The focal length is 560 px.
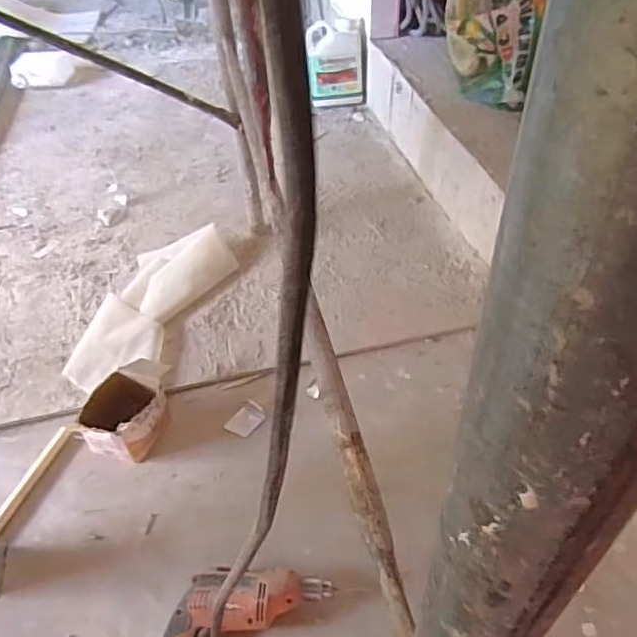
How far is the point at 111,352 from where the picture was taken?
117.1cm

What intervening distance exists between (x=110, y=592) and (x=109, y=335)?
0.524 metres

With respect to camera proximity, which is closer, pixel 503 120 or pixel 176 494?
pixel 176 494

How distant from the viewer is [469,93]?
1502 millimetres

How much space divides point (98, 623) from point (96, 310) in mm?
664

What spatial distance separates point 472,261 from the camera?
133.0 centimetres

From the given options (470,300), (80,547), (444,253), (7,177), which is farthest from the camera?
(7,177)

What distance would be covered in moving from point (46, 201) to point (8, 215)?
0.106m

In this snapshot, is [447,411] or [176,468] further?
[447,411]

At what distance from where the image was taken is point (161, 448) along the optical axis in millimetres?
1007

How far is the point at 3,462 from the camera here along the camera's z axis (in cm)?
103.1

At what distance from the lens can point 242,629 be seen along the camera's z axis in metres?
0.778

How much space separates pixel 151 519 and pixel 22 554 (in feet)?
0.674

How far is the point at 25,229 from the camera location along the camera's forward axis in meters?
1.508

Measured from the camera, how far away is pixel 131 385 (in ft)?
3.420

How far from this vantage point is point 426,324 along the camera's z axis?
1227 millimetres

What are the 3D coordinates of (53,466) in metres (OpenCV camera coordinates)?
(-0.475, 0.266, 1.017)

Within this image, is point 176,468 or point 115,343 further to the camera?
point 115,343

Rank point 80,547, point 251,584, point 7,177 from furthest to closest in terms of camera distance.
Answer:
point 7,177 > point 80,547 > point 251,584

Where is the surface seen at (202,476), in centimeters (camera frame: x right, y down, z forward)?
(-19.8, 27.1, 96.3)

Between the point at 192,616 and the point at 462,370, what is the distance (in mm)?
627

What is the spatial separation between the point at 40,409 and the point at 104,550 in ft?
1.097

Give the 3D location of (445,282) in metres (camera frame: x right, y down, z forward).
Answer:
(0.298, -0.084, 1.306)
